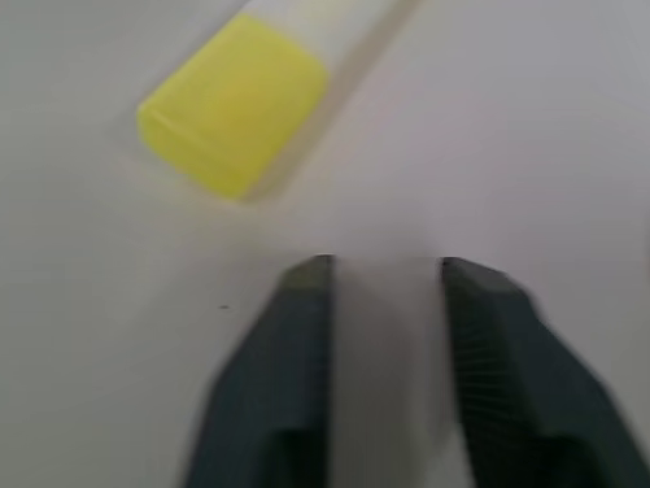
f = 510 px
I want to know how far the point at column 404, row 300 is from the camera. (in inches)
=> 3.9 inches
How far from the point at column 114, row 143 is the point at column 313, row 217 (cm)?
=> 4.4 centimetres
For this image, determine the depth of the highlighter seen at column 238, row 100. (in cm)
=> 10.2 centimetres
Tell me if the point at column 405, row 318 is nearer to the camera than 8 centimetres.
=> no
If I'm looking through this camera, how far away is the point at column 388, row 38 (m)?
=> 0.126 metres
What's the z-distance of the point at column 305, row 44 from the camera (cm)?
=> 11.5 centimetres
